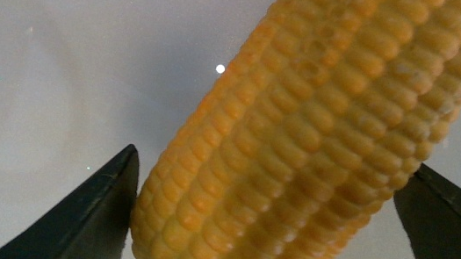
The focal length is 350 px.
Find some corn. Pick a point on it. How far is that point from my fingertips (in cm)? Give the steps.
Where the fingertips would meet: at (263, 159), depth ≈ 10.0 cm
Corn: at (385, 35), depth ≈ 6.3 cm
Forward = object depth - fingertip depth = 6.3 - 10.0 = -3.7 cm
Right of the fingertips ≈ 1.9 cm
Down from the fingertips ≈ -3.1 cm
Distance = √(forward² + right² + down²) = √((-3.7)² + 1.9² + (-3.1)²) = 5.2 cm
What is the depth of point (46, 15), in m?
0.133
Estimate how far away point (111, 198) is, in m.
0.080
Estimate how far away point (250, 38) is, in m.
0.077
